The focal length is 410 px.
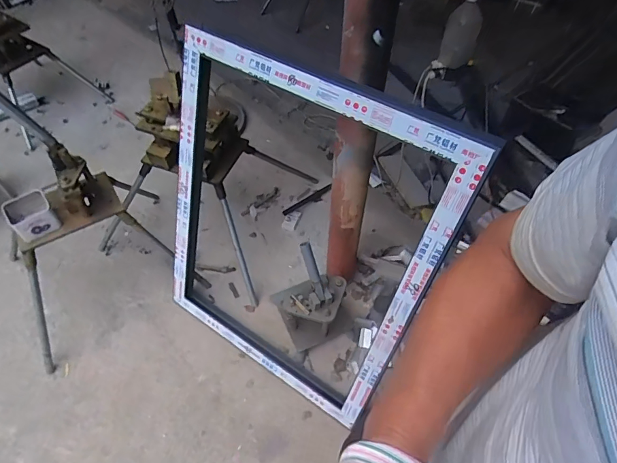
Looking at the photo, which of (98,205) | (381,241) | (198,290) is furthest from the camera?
(381,241)

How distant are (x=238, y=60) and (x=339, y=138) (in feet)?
1.039

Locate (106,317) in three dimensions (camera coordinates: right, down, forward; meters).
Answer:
(-0.767, 0.327, 1.557)

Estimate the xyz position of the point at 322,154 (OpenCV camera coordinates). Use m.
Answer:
(0.077, -0.429, 2.297)

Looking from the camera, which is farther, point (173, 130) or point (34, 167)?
point (34, 167)

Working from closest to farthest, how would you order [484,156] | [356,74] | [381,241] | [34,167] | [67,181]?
[484,156] < [356,74] < [67,181] < [381,241] < [34,167]

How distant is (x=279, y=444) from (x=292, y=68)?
111.9 centimetres

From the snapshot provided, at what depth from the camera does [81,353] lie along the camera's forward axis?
4.850 ft

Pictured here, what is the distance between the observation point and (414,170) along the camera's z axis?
219.7cm

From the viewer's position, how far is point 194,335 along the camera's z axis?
5.005 feet

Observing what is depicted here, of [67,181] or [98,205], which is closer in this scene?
[67,181]

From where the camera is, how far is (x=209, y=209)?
1.873m

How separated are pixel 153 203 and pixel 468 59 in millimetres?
1446

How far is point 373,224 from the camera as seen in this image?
184.9 cm

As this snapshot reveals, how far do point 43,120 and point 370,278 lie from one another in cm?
202.3

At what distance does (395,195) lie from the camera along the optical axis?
203.1 cm

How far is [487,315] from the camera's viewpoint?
1.143ft

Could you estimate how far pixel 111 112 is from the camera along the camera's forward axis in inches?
94.23

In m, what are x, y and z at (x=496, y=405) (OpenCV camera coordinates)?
(0.163, 0.151, 0.355)

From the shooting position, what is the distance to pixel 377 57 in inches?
35.09

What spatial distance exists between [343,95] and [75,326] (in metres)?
1.317

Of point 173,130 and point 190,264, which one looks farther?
point 190,264

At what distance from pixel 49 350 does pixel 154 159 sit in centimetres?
76.2
